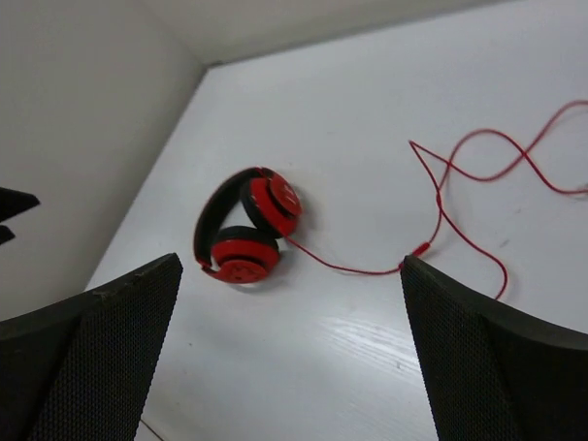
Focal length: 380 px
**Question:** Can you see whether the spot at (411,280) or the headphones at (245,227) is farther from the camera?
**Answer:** The headphones at (245,227)

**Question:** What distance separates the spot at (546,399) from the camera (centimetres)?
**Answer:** 6.0 centimetres

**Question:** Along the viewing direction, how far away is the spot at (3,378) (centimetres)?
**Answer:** 6.5 centimetres

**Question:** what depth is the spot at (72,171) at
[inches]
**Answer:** 31.6 inches

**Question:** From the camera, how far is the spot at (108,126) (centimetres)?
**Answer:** 84.4 centimetres

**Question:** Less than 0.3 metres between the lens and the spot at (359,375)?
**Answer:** No

